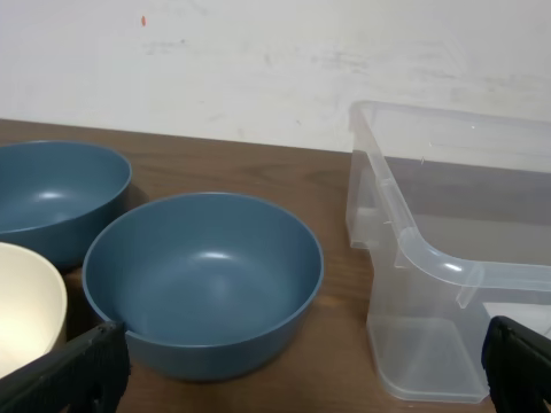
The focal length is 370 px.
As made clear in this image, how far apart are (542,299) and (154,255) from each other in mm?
287

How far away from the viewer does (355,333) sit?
30.2cm

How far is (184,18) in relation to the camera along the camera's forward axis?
52.2 cm

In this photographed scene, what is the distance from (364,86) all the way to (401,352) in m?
0.422

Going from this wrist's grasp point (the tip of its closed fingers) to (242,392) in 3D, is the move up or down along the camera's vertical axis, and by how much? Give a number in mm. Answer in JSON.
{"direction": "down", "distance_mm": 93}

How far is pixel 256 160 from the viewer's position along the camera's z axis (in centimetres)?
56.2

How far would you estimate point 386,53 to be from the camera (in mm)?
526

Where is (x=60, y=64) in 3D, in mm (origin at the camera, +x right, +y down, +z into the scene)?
(-316, -209, 567)

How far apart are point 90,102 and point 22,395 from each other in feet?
2.017

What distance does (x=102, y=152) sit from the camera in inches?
15.73

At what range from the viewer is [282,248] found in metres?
0.329

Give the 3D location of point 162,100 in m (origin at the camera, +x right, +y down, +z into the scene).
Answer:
(-0.173, -0.164, 0.585)

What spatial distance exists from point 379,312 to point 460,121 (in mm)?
242

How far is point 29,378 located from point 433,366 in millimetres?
230

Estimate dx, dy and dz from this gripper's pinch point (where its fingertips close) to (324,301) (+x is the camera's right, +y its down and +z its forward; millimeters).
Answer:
(39, 50, 235)

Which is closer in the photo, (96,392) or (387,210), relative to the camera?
(96,392)

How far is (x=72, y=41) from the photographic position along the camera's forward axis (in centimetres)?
54.9

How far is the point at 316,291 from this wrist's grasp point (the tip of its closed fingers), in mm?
148

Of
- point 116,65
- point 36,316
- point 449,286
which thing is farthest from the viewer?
point 116,65

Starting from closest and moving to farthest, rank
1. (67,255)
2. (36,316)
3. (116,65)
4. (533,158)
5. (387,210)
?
(387,210) → (36,316) → (67,255) → (533,158) → (116,65)

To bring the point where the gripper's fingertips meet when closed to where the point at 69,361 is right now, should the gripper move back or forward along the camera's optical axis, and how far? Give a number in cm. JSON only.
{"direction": "back", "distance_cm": 2.0}

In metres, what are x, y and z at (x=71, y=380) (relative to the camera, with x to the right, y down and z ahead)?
(-0.040, 0.034, 0.075)

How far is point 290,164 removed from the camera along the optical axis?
22.06 inches

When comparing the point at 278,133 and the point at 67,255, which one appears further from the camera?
the point at 278,133

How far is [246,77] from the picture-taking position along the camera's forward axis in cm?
55.7

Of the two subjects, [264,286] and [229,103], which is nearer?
[264,286]

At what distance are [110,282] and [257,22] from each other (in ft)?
1.313
